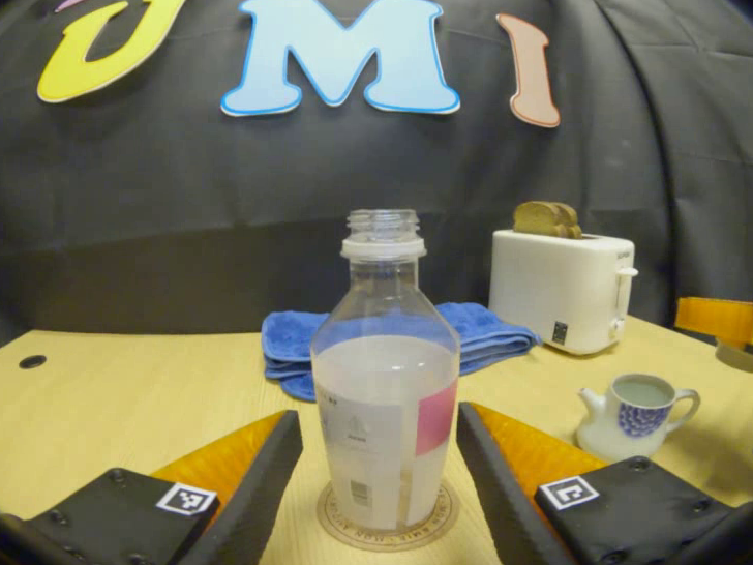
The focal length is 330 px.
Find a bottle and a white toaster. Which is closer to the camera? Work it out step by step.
Bottle: pixel (383, 343), depth ≈ 11.2 cm
White toaster: pixel (562, 277), depth ≈ 38.5 cm
Compare the depths: 11.2 < 38.5
Closer: bottle
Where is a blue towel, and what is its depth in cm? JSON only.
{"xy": [493, 339], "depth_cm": 37.6}
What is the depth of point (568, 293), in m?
0.376
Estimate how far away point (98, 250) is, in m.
0.433
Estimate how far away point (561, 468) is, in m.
0.075
